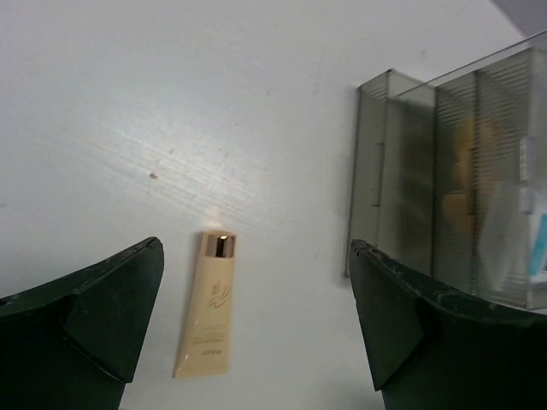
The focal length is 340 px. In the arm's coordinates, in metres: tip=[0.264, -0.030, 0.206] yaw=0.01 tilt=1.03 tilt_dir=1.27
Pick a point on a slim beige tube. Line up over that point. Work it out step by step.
Slim beige tube: pixel (203, 354)
Spot straight below the gripper: (171, 238)
Gap right in the picture ≈ 0.030 m
Gap up in the picture ≈ -0.112 m
Picture right, in the arm's axes = (cos(yaw), sin(yaw)) = (cos(0.01), sin(0.01)) = (1.000, 0.010)
Picture up, in the arm's axes = (-sin(yaw), cos(yaw)) = (-0.010, 1.000)
Move = gap right × picture right + gap up × picture up = 0.030 × (1.000, 0.010) + (-0.112) × (-0.010, 1.000) = (0.031, -0.112) m
Goal = tip + move = (0.264, -0.030) + (0.031, -0.112) = (0.295, -0.142) m
Distance to move = √(0.031² + (-0.112)²) = 0.116 m
Lined up before moving (within 0.02 m)? 0.116 ≥ 0.02, so no
